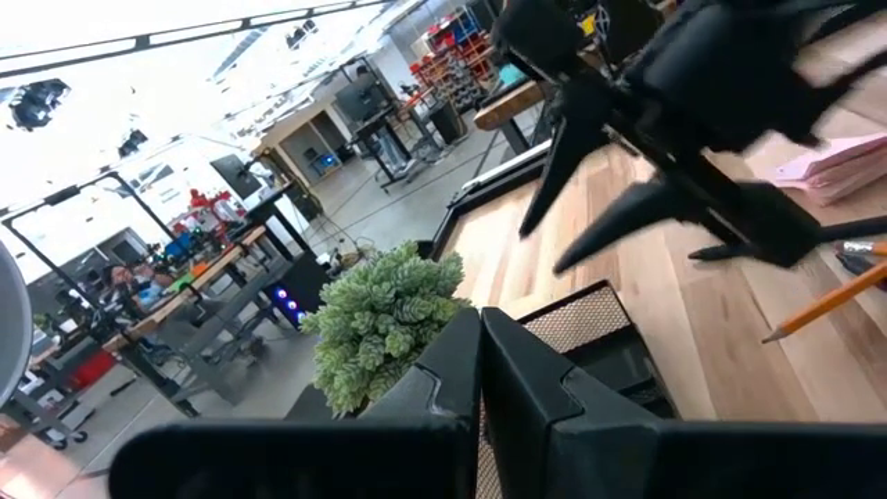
**What is the separation between the fingertips and the orange pencil at (x=839, y=297)? Report lengths in mm. Roughly is fine.**
249

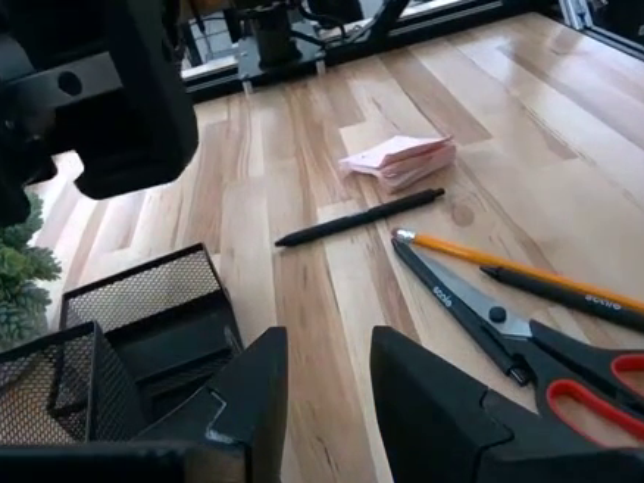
**What is the separation between the fingertips and the scissors? Report lengths in mm. Roughly is fine.**
197

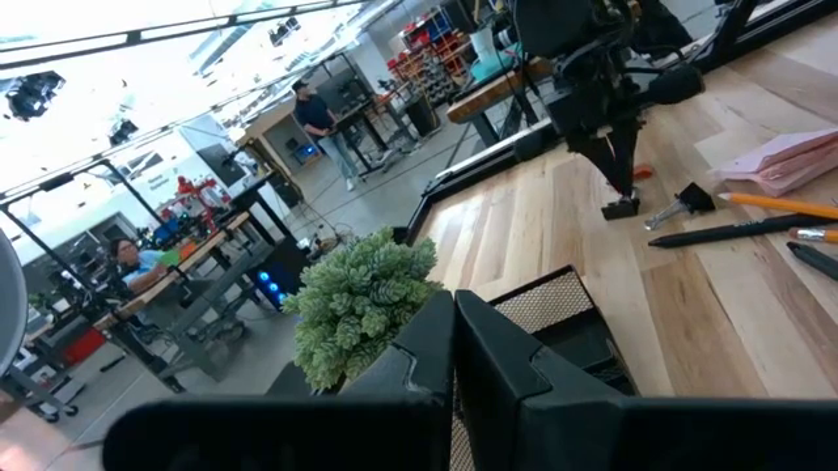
**What is the separation between the fingertips and the orange pencil at (x=787, y=204)? Report lengths in mm. Roughly is fine.**
327

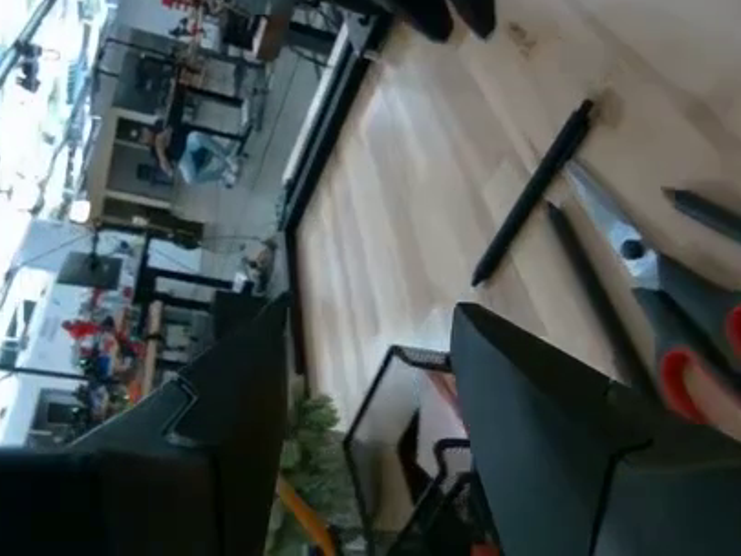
**What is the separation between the fingertips and the scissors? Report lengths in mm. Roughly is fine.**
202

